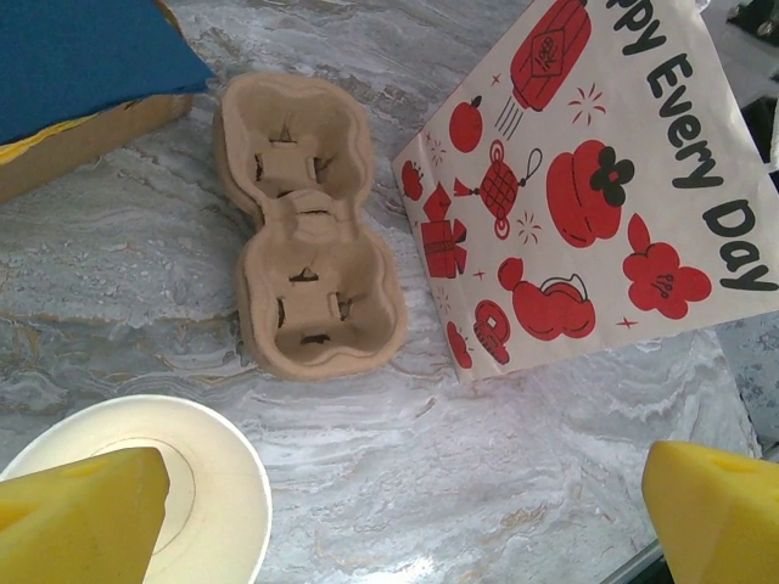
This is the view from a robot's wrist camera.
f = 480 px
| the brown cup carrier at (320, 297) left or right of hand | Left |
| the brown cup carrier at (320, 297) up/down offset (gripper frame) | Down by 82 mm |
